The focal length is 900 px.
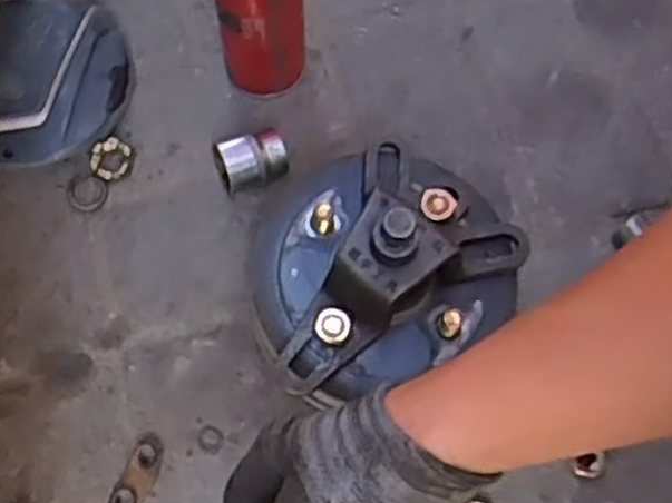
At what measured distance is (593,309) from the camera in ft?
1.210

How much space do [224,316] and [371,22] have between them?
250 millimetres

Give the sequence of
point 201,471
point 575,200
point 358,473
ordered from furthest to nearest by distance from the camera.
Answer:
1. point 575,200
2. point 201,471
3. point 358,473

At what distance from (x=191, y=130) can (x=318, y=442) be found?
1.016 ft

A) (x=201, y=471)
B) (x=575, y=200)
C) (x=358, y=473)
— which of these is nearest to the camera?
(x=358, y=473)

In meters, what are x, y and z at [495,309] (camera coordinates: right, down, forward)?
(0.096, 0.034, 0.564)

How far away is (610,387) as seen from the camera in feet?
1.214

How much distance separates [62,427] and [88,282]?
97 mm

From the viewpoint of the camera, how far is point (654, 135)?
2.146 feet

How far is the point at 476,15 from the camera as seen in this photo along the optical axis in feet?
2.232

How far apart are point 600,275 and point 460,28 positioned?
1.150 ft

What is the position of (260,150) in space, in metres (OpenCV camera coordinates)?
(-0.052, -0.069, 0.609)

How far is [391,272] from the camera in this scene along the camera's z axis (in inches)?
19.93

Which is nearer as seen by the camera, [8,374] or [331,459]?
[331,459]

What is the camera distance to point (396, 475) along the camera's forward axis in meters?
0.395

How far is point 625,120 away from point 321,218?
248 millimetres

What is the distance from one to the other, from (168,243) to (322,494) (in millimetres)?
271

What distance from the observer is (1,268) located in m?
0.608

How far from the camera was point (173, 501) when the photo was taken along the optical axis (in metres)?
0.569

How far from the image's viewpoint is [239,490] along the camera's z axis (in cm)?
45.3

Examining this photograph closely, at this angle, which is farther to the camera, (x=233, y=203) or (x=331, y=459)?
(x=233, y=203)

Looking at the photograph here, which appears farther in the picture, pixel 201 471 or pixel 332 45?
pixel 332 45

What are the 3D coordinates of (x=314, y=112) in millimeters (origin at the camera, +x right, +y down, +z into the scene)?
(-16, -101, 644)
